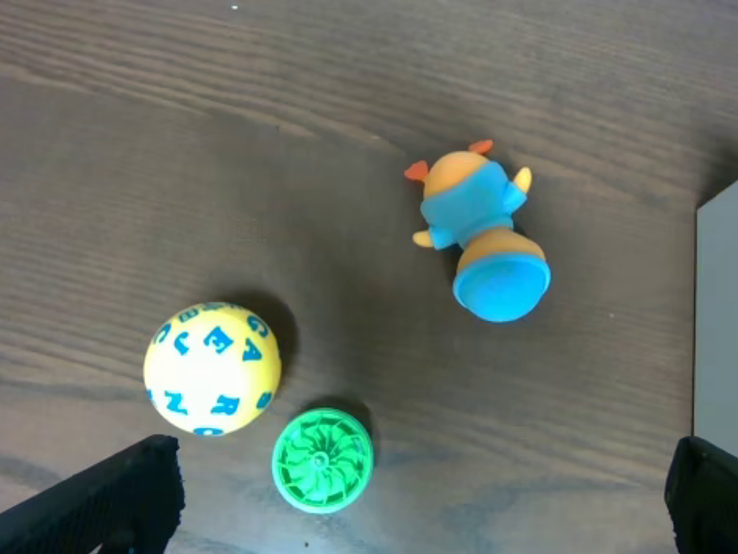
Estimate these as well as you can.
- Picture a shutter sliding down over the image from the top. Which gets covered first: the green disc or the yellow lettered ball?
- The yellow lettered ball
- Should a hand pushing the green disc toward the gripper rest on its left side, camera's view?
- Yes
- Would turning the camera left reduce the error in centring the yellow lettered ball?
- Yes
